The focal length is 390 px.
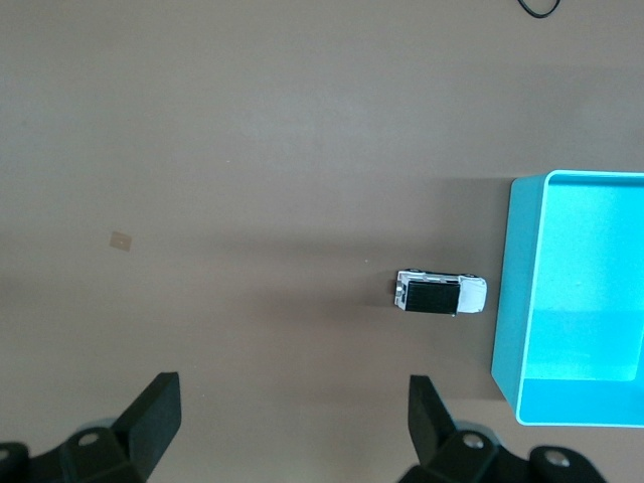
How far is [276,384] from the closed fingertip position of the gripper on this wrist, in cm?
46.0

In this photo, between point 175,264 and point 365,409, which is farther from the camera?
point 365,409

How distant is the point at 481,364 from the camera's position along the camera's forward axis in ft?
1.92

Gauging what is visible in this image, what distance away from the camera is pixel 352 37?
510mm

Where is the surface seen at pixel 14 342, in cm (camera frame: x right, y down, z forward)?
(-46.8, 15.0, 58.3)

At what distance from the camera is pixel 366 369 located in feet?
1.93

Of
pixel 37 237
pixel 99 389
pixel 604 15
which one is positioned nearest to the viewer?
pixel 604 15

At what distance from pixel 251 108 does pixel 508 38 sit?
354 millimetres

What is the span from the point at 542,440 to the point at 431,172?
45.8cm

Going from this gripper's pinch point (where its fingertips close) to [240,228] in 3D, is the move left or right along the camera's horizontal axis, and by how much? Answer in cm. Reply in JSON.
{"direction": "left", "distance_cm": 10.7}

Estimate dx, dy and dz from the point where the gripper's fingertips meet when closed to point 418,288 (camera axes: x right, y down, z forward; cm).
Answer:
(13.5, 0.0, 35.4)

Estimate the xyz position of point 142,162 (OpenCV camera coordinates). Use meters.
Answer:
(-0.253, -0.112, 0.538)

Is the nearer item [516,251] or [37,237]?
[516,251]

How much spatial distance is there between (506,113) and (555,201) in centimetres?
14.3

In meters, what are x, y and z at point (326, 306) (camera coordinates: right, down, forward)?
(0.003, 0.093, 0.571)

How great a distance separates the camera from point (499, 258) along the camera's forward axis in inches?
22.00

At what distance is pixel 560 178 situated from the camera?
51.0 cm

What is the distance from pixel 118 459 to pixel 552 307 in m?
0.61

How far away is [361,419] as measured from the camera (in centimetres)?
60.1

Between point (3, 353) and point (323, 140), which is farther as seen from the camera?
point (3, 353)

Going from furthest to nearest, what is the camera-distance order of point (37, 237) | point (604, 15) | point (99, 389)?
point (99, 389) → point (37, 237) → point (604, 15)

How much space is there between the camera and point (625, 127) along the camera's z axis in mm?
527

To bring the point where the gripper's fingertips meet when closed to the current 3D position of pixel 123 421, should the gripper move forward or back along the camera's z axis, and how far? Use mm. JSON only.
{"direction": "back", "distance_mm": 48}

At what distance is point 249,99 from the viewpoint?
1.718 feet

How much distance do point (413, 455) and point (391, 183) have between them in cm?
42.7

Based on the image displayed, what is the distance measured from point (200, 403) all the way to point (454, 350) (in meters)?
0.40

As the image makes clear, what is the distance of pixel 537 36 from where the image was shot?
0.51 meters
